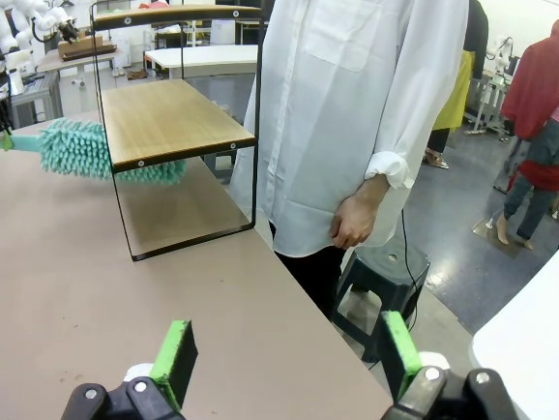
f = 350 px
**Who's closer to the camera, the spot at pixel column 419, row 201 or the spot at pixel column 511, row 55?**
The spot at pixel column 419, row 201.

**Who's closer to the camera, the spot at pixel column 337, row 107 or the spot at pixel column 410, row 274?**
The spot at pixel column 337, row 107.

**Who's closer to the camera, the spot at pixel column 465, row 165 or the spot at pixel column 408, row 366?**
The spot at pixel column 408, row 366.

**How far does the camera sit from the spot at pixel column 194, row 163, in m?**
0.8 m.

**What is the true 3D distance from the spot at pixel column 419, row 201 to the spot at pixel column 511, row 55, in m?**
3.4 m.

